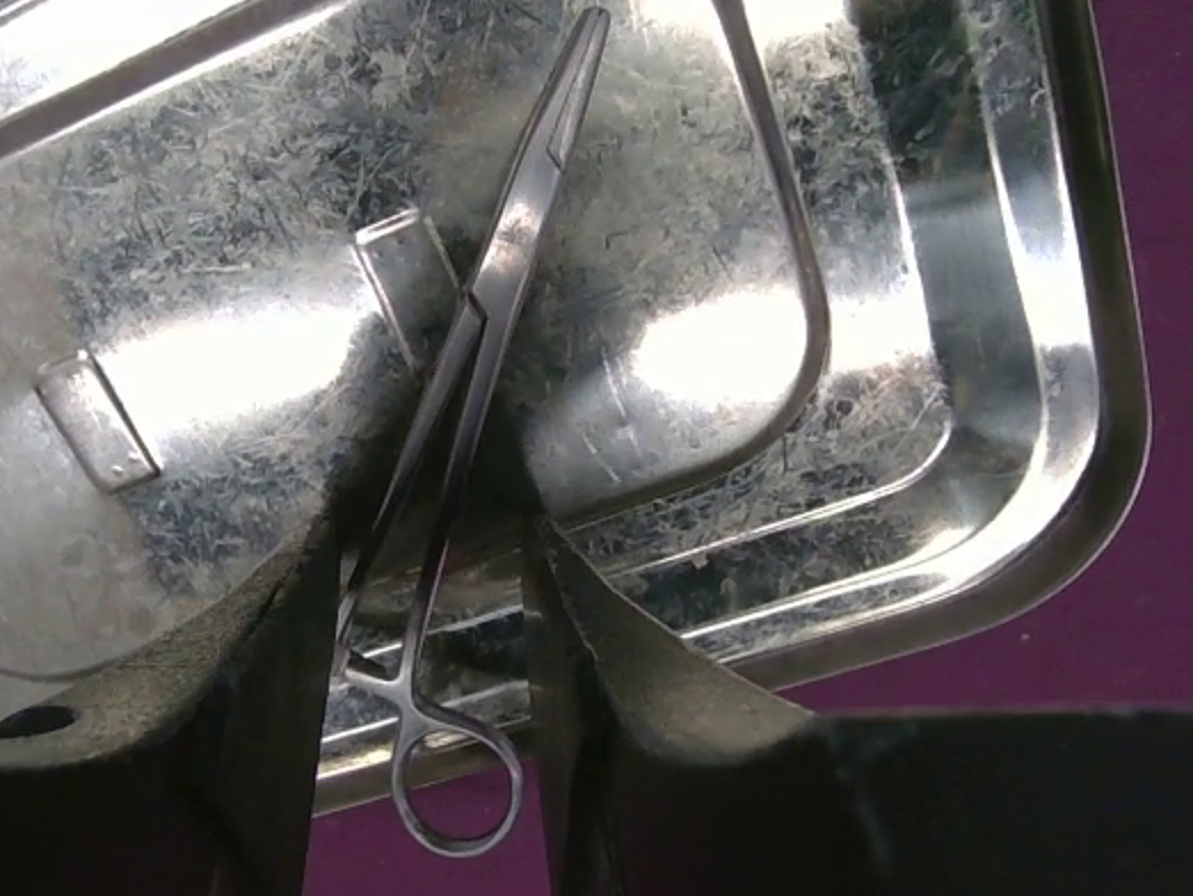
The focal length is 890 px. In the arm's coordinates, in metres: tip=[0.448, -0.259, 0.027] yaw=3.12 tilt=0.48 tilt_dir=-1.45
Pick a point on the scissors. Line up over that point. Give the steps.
Scissors: at (494, 293)
Where the gripper would land: (434, 519)
Error right in the picture ≈ 0.010 m
Error up in the picture ≈ 0.039 m
Picture right, in the arm's axes = (cos(yaw), sin(yaw)) = (cos(3.12), sin(3.12)) = (-1.000, 0.022)
Picture up, in the arm's axes = (-sin(yaw), cos(yaw)) = (-0.022, -1.000)
Move = error right × picture right + error up × picture up = 0.010 × (-1.000, 0.022) + 0.039 × (-0.022, -1.000) = (-0.011, -0.039) m
New position = tip + move = (0.448, -0.259) + (-0.011, -0.039) = (0.437, -0.298) m
Length of the move = √((-0.011)² + (-0.039)²) = 0.041 m
Lined up before the move (within 0.02 m)? 0.041 ≥ 0.02, so no
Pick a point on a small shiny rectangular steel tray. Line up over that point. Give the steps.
Small shiny rectangular steel tray: at (129, 124)
Where the gripper would land: (434, 519)
Error right in the picture ≈ -0.044 m
Error up in the picture ≈ 0.064 m
Picture right, in the arm's axes = (cos(yaw), sin(yaw)) = (cos(3.12), sin(3.12)) = (-1.000, 0.022)
Picture up, in the arm's axes = (-sin(yaw), cos(yaw)) = (-0.022, -1.000)
Move = error right × picture right + error up × picture up = -0.044 × (-1.000, 0.022) + 0.064 × (-0.022, -1.000) = (0.043, -0.065) m
New position = tip + move = (0.448, -0.259) + (0.043, -0.065) = (0.491, -0.324) m
Length of the move = √(0.043² + (-0.065)²) = 0.078 m
Lined up before the move (within 0.02 m)? 0.078 ≥ 0.02, so no
